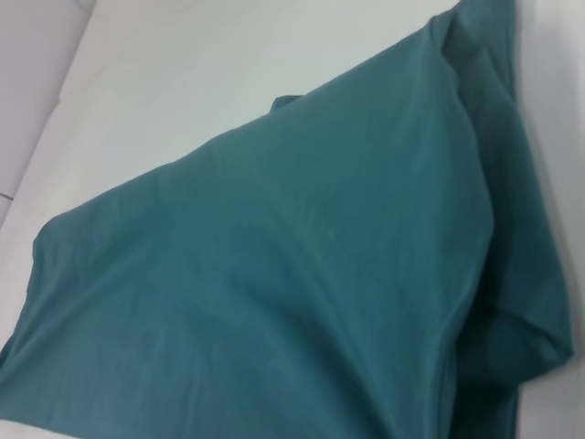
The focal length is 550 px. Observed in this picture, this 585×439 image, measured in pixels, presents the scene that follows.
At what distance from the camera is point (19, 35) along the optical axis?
3.097ft

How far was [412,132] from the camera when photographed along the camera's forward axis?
0.888 ft

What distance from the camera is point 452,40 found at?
0.887 feet

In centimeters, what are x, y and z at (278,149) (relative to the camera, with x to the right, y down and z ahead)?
(-1.2, -4.5, 34.5)

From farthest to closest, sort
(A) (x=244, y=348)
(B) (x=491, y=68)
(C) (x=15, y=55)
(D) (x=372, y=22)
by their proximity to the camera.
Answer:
(C) (x=15, y=55), (D) (x=372, y=22), (A) (x=244, y=348), (B) (x=491, y=68)

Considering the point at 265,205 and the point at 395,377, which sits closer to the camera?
the point at 395,377

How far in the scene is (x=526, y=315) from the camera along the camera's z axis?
208 mm

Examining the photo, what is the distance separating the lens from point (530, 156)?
231 millimetres

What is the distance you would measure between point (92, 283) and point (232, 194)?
0.599 feet

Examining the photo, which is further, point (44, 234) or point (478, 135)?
point (44, 234)

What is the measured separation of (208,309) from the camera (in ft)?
1.133

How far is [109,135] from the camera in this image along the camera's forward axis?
0.675 metres

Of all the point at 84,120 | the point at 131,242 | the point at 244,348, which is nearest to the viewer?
the point at 244,348

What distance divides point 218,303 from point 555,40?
22.9 cm

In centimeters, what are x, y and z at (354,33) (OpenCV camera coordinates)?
(3.8, -12.6, 37.3)

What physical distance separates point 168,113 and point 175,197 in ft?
0.530

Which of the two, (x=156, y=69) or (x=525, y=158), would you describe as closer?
(x=525, y=158)

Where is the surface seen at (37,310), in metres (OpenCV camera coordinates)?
(-0.246, 0.084, 0.530)

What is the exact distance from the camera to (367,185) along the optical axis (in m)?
0.285

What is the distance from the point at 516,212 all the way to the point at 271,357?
140 mm

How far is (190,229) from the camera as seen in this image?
0.400 meters

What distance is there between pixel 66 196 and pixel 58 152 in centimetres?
14.9

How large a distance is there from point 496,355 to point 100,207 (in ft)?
1.324
